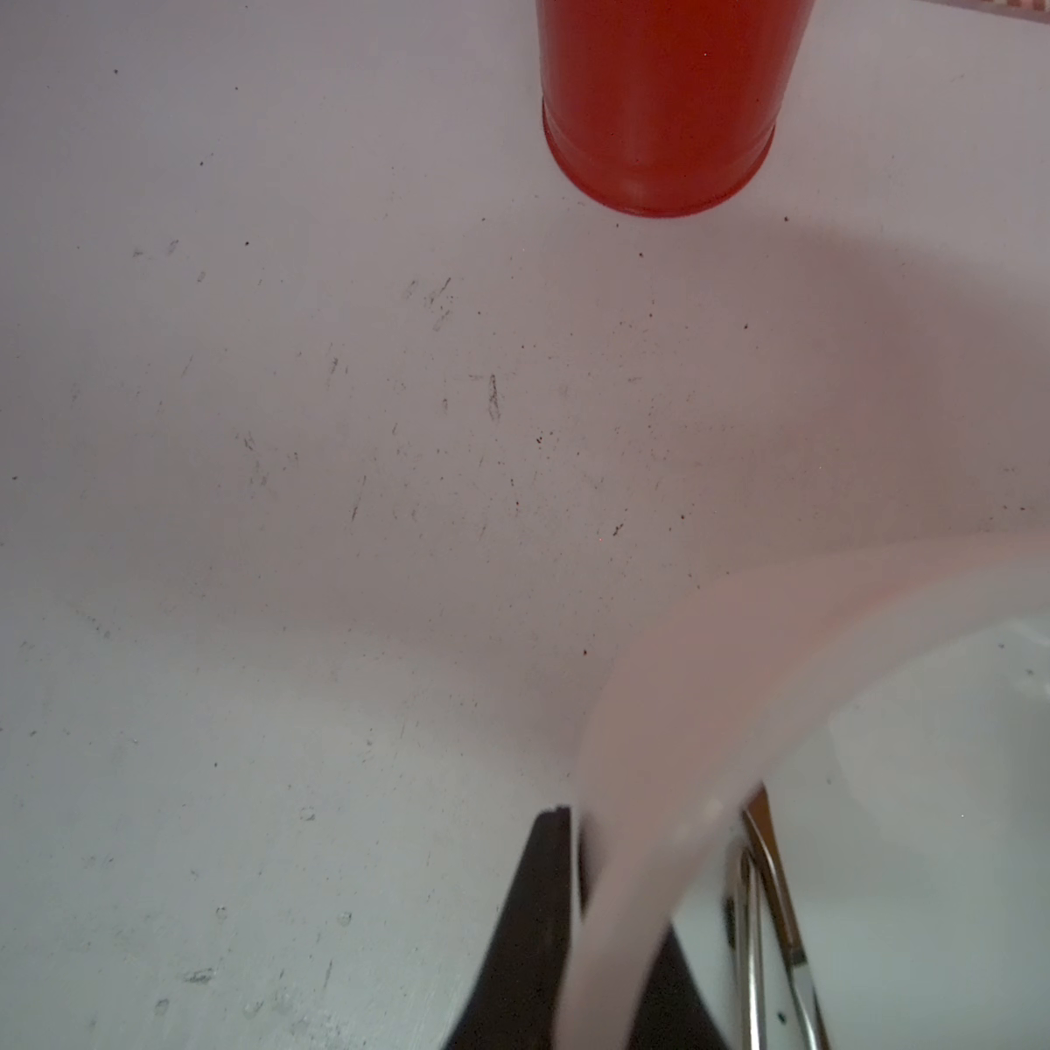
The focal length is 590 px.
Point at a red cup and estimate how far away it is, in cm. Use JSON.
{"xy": [664, 78], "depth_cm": 17.7}
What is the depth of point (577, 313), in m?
0.214
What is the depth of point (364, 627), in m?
0.188
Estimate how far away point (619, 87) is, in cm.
18.3
